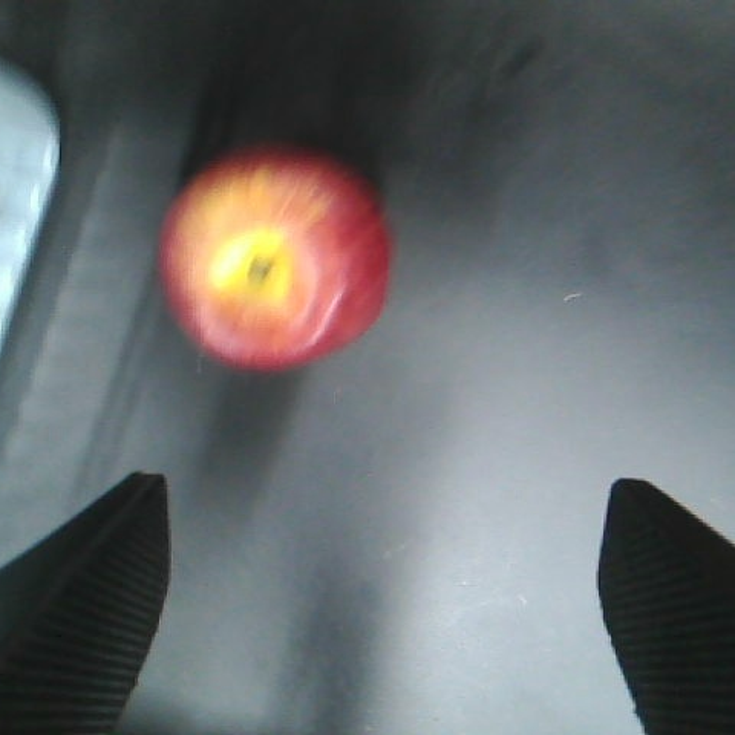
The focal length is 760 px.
What distance is the dark apple from the camera at, in millimeters? Leave out the unit.
237

i wonder if the dark apple is wider than 30 mm
Yes

